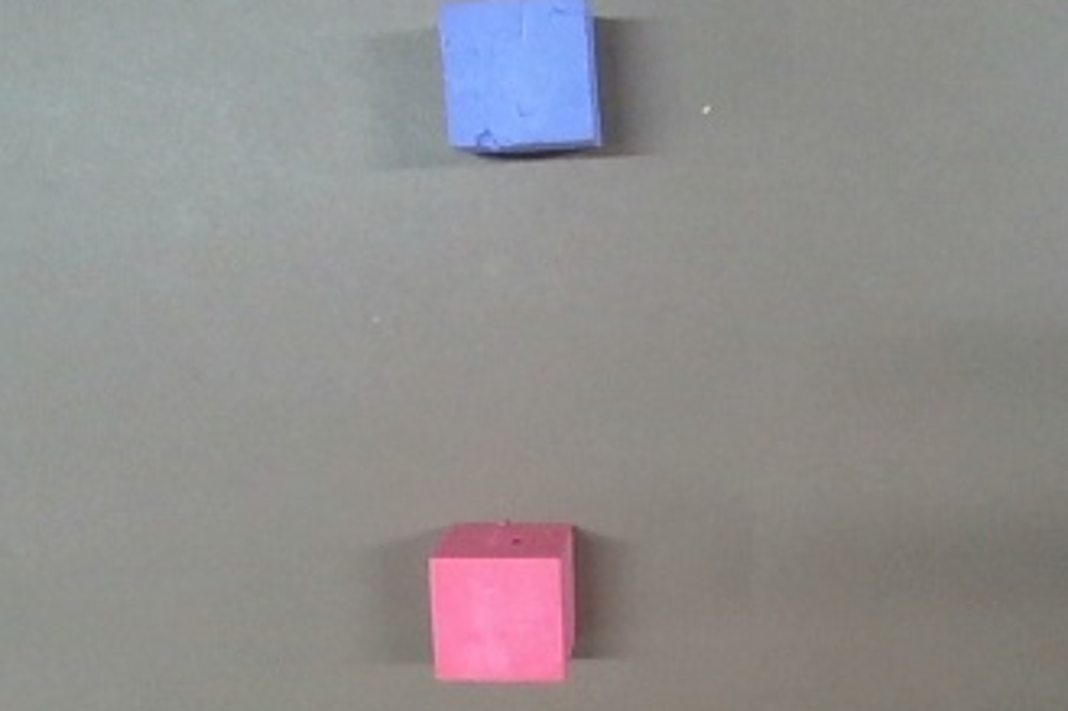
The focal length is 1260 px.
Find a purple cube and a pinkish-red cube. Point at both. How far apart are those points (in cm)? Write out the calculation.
Purple cube: pixel (517, 50), depth ≈ 51.3 cm
Pinkish-red cube: pixel (498, 576), depth ≈ 56.1 cm
Gap across the image ≈ 21.8 cm
Depth gap = 56.1 - 51.3 = 4.8 cm
Distance = √(gap across the image² + depth gap²) = √(21.8² + 4.8²) = 22.3 cm
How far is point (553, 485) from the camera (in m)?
0.612
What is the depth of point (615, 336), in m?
0.595
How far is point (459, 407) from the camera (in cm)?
60.5
